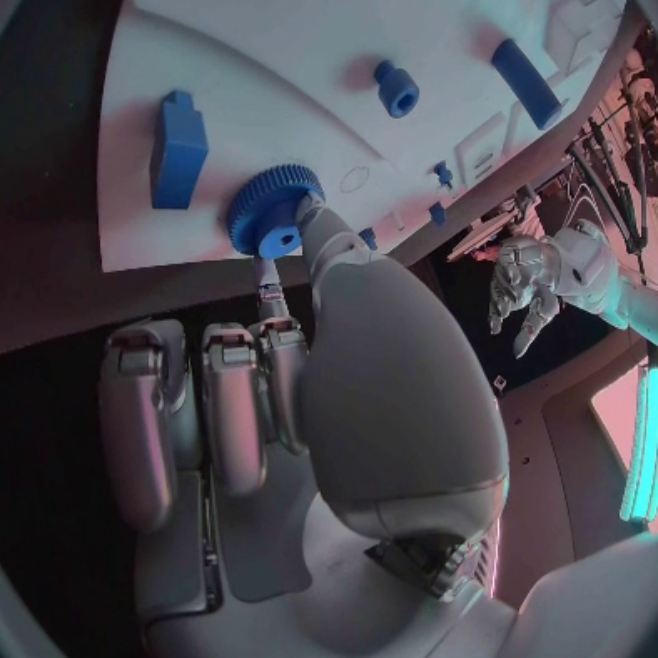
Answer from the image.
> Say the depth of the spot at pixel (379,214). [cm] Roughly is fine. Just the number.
22
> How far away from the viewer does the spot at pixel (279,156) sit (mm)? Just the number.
94
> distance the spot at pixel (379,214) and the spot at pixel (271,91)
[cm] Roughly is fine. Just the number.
18
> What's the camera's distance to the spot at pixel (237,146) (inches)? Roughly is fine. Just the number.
3
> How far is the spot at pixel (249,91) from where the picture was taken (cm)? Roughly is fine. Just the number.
6
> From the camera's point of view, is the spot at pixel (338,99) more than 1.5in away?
Yep.
